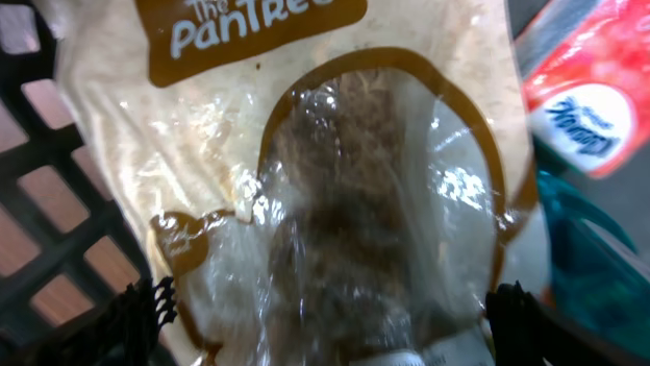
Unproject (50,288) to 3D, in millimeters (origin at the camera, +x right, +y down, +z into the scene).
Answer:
(-97, 37, 118)

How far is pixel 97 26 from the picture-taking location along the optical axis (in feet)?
0.362

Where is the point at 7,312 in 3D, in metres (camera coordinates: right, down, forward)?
(-0.100, 0.041, 0.106)

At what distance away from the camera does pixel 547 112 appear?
0.113 m

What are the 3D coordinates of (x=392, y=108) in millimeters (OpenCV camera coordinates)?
(21, -24, 108)

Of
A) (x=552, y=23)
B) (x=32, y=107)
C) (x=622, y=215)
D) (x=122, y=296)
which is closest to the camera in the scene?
(x=122, y=296)

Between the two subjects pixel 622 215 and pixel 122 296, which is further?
pixel 622 215

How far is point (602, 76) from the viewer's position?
106 millimetres

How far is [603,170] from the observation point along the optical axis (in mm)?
121

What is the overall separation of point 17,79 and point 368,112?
12.8 centimetres

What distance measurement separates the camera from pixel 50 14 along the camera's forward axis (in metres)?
0.119

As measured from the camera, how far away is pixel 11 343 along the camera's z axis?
105 mm

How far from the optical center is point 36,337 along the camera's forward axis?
11.1 cm

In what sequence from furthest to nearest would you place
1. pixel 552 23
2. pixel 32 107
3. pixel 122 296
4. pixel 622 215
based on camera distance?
1. pixel 622 215
2. pixel 32 107
3. pixel 552 23
4. pixel 122 296

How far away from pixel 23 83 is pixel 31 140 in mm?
21

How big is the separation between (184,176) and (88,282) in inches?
2.41

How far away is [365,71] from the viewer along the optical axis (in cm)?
10.6

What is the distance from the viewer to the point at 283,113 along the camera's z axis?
0.110 meters

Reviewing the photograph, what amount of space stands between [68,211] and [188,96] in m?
0.069

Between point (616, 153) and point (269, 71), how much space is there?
0.404 ft

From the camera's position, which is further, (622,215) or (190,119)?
(622,215)

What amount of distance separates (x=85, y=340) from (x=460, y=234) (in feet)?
0.331

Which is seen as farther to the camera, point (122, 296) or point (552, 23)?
point (552, 23)
